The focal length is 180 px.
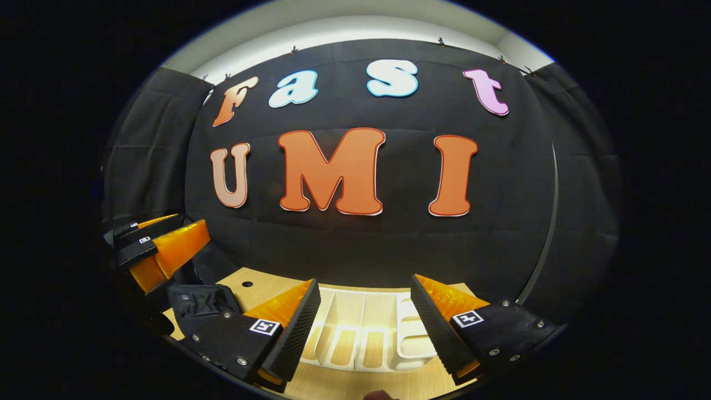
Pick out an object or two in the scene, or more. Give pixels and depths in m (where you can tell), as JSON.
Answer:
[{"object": "black schoolbag", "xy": [203, 300]}, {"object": "wooden table", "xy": [266, 286], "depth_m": 0.635}, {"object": "white slotted bookshelf rack", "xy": [361, 333], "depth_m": 0.396}]

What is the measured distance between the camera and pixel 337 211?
1.923ft

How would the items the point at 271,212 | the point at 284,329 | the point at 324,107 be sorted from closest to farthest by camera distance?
1. the point at 284,329
2. the point at 324,107
3. the point at 271,212

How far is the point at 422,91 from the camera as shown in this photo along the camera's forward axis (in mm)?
440

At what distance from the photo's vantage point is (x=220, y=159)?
0.594 meters

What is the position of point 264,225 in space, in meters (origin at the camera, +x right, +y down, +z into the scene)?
(-0.373, 0.095, 0.649)

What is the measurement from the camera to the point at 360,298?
1.329ft

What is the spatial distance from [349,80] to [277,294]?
0.962 metres

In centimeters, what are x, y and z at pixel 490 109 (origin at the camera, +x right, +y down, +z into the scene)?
(47.8, -38.8, 40.4)

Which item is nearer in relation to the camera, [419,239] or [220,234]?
[419,239]

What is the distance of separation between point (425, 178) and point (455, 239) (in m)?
0.282

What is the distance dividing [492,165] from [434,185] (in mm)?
243

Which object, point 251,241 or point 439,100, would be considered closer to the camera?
point 439,100

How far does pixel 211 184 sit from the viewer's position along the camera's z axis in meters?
0.638

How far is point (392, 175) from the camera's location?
52.4 cm

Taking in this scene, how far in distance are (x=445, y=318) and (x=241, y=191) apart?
30.20 inches

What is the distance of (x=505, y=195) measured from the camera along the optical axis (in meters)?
0.480

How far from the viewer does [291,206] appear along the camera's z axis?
0.599 m
